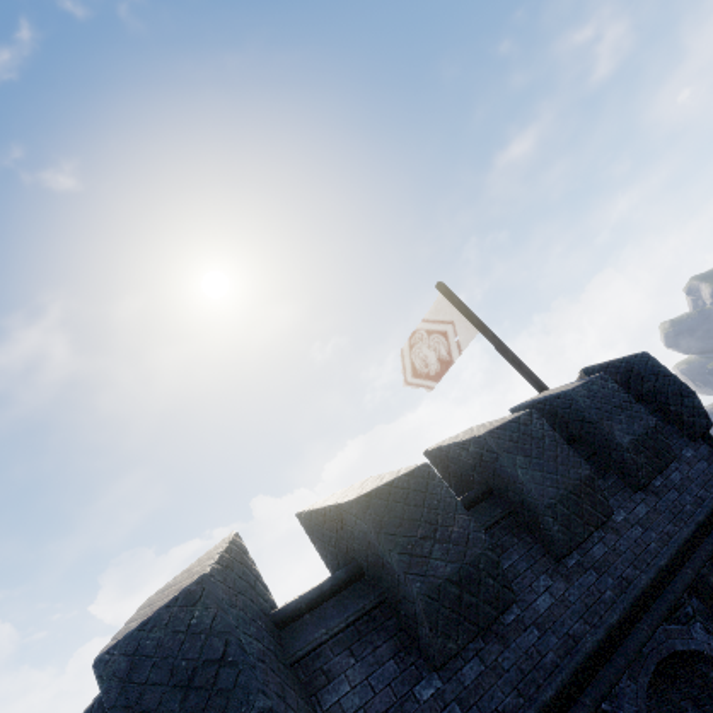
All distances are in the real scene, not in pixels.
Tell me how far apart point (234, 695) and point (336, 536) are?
7.37 feet

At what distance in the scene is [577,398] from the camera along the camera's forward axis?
378 inches

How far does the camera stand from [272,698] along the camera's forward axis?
4664 millimetres

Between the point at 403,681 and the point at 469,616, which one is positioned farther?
the point at 469,616

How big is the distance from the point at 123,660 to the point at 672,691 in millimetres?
8189

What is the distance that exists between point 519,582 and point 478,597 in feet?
3.60

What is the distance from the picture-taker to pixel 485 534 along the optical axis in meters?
6.77

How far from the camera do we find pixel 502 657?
6.39 m

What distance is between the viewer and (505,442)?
8.06 metres

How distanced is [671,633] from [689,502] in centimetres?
241

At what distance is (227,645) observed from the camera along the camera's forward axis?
4.81m

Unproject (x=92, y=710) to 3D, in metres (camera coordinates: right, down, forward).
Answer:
(-3.06, 4.04, 6.38)

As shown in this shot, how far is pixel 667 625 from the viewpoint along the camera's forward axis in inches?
329

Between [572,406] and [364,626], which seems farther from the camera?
[572,406]

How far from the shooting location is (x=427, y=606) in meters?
5.89

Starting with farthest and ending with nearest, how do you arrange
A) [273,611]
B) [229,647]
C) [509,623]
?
[509,623]
[273,611]
[229,647]

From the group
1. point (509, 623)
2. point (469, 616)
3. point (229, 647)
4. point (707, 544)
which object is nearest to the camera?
point (229, 647)

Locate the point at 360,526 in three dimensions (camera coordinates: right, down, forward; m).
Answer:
(0.02, 1.87, 6.29)

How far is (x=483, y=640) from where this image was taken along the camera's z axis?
21.1 feet

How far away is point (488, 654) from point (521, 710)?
552mm

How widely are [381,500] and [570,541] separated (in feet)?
9.23

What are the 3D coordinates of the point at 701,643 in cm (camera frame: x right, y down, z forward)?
(472, 391, 827)

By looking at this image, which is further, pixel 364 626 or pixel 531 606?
pixel 531 606
